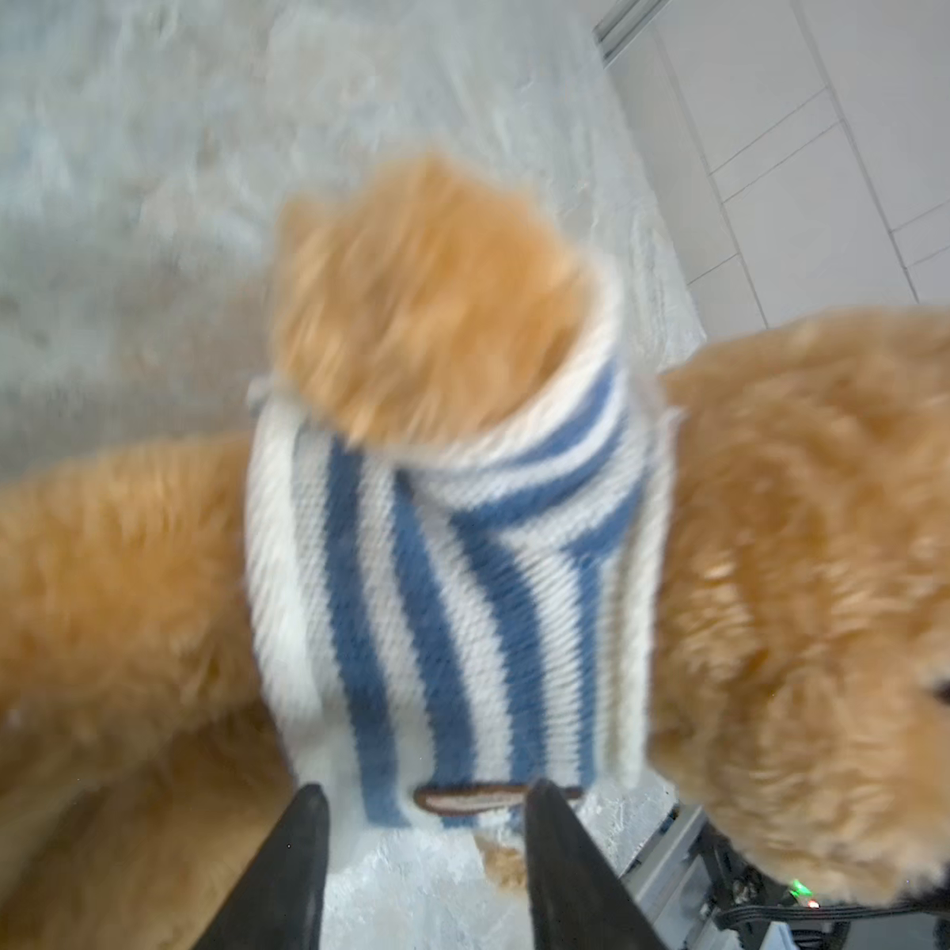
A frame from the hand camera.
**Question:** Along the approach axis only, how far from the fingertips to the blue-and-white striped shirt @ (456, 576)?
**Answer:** The blue-and-white striped shirt @ (456, 576) is 20 mm ahead.

